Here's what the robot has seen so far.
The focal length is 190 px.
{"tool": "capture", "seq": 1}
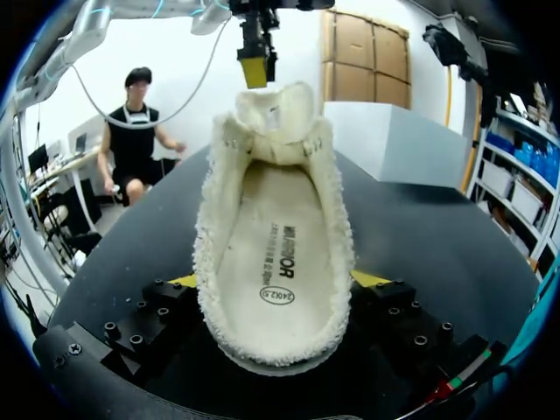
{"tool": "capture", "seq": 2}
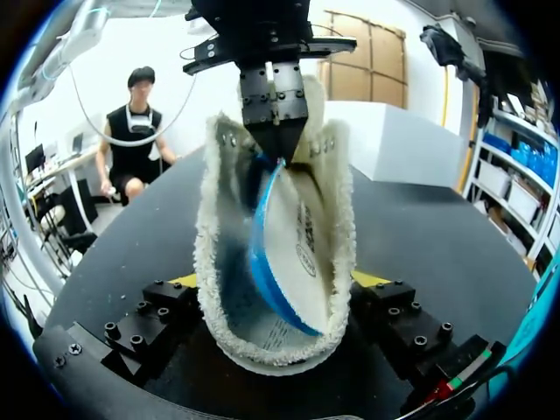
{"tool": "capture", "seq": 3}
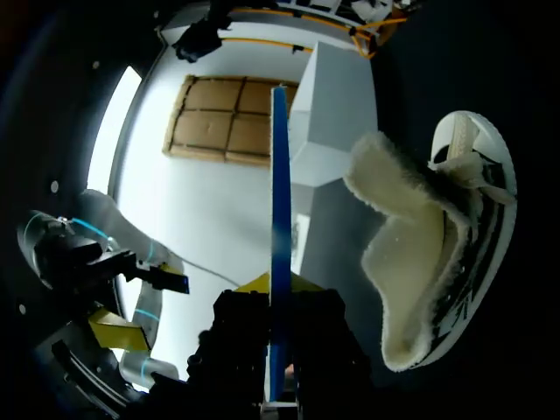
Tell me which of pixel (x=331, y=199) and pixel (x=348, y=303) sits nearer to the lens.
pixel (x=348, y=303)
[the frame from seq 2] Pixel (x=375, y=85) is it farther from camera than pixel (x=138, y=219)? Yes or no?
Yes.
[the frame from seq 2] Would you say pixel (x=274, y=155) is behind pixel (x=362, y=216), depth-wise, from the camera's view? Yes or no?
No.
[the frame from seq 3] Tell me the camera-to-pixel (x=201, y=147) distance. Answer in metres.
1.35
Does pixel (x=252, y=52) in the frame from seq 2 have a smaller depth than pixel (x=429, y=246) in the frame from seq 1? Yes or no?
Yes.
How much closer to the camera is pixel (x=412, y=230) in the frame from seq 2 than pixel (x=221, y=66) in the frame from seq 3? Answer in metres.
1.28
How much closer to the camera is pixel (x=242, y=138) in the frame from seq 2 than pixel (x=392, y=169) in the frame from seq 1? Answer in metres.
0.17
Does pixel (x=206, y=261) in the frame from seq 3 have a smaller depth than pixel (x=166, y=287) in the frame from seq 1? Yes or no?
No.
